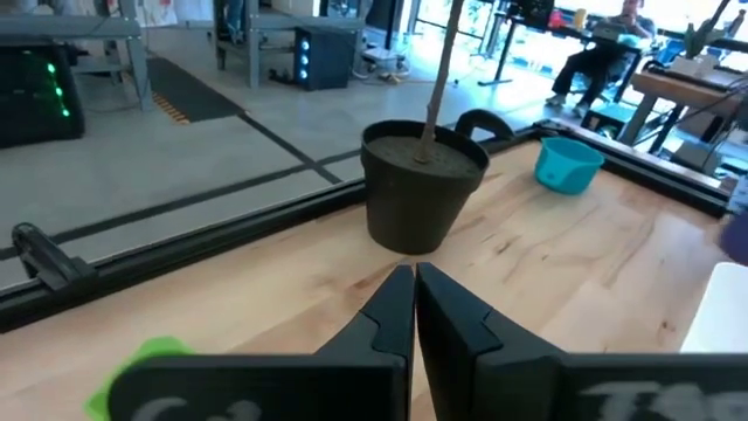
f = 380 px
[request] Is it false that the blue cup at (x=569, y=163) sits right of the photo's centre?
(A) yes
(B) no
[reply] (B)
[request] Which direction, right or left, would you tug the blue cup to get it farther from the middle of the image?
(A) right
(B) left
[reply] (A)
